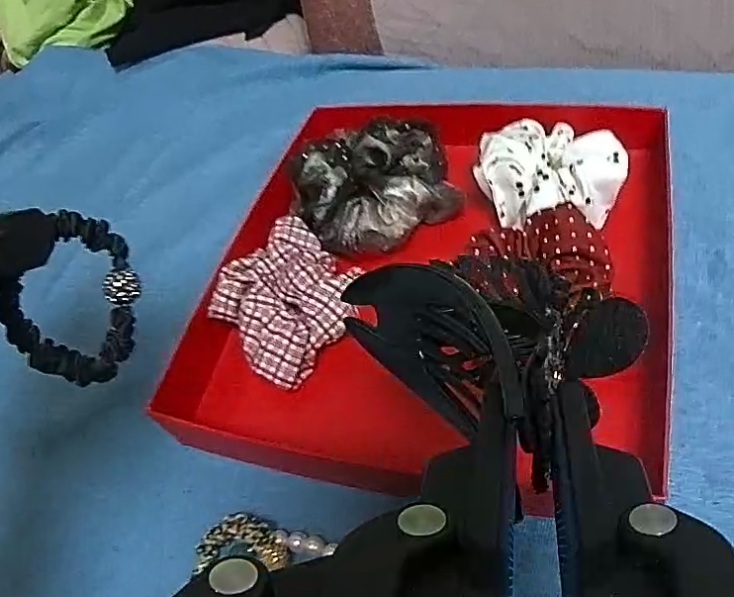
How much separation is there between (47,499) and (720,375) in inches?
14.32

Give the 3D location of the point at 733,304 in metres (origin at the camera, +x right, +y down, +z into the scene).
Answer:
(0.179, 0.006, 0.261)

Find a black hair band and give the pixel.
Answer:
(69, 302)

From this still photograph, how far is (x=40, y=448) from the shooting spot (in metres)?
0.328

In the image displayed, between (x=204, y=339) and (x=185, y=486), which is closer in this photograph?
(x=185, y=486)

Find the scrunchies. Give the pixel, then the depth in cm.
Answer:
[375,181], 33.7 cm

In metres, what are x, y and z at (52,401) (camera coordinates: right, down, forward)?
(-0.203, 0.067, 0.348)

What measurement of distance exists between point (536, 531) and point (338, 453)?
9.6 cm

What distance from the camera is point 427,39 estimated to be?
1.597 feet

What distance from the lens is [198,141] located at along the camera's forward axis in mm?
483

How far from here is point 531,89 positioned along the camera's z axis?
1.422 ft

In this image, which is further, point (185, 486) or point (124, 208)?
point (124, 208)

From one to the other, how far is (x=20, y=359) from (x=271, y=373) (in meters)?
0.219

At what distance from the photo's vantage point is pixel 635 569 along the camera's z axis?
6.6 cm

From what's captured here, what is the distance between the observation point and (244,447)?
0.883ft

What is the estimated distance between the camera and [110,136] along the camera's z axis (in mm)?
524

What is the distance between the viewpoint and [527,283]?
0.147 m

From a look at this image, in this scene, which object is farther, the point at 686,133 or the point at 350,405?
the point at 686,133

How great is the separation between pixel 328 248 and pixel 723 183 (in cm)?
23.5
